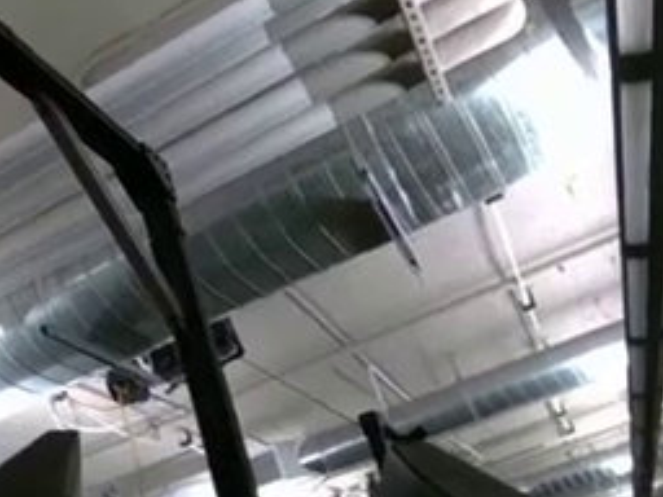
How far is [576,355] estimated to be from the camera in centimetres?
550.4

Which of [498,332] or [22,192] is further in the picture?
[498,332]

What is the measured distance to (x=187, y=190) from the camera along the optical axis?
2598 mm

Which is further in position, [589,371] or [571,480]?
[571,480]

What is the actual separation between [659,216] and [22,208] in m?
2.023

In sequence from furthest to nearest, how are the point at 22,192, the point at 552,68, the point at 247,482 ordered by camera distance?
the point at 552,68
the point at 22,192
the point at 247,482

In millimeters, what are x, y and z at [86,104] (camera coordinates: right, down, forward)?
(-271, -160, 914)

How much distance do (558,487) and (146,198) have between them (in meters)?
6.071

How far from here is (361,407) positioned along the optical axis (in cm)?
581.0

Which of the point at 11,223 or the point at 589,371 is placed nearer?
the point at 11,223

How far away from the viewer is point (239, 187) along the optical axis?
3.027 m

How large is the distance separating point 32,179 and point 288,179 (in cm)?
95.6

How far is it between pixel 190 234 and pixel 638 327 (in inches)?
78.89

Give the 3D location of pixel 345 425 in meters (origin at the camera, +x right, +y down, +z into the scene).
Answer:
(0.082, 1.235, 5.913)

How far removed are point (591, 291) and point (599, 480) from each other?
191.3cm

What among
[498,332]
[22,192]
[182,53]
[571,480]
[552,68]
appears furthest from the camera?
[571,480]

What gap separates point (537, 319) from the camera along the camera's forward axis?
17.787 feet

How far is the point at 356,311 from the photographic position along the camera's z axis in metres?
4.689

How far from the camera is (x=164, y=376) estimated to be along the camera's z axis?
13.750ft

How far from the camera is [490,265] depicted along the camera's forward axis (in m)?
4.698

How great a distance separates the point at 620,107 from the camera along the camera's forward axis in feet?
7.853

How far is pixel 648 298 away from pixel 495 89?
1285 mm

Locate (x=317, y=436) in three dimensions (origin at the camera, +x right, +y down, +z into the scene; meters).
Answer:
(-0.113, 1.317, 5.920)
